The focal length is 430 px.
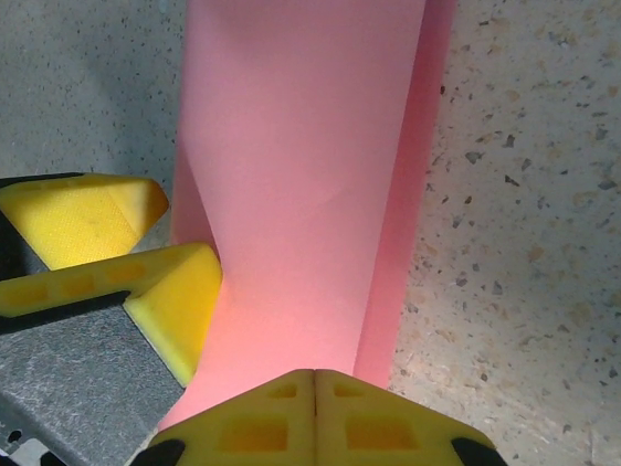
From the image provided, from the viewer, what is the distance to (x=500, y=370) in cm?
11.7

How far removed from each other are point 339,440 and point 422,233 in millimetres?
78

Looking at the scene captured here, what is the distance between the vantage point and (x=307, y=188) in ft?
0.425

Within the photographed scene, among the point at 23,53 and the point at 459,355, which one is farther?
the point at 23,53

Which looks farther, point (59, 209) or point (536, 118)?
point (59, 209)

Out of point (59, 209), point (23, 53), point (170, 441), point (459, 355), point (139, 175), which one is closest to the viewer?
point (170, 441)

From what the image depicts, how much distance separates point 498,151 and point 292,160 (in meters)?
0.057

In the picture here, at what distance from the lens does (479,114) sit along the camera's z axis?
11.5 cm

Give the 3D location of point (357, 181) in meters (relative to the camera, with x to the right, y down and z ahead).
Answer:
(0.014, -0.015, 0.126)

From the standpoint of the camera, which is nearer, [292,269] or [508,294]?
[508,294]

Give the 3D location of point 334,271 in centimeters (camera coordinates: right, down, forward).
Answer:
(0.7, 1.1, 13.1)

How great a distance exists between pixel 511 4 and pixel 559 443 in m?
0.112

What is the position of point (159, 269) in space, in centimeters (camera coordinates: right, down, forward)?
(-4.2, 1.0, 12.0)

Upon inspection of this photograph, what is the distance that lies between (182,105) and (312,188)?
53 mm

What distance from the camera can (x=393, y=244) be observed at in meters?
0.135

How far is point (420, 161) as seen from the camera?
0.417 ft

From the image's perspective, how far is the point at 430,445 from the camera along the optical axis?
62 millimetres

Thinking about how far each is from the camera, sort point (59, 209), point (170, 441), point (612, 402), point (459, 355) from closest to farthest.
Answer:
point (170, 441) < point (612, 402) < point (459, 355) < point (59, 209)

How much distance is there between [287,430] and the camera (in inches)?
2.70

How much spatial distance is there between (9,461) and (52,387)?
30 mm

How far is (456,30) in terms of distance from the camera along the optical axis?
0.383 ft

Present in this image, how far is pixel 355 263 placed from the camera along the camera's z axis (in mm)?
129

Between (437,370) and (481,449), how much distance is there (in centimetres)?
7.1
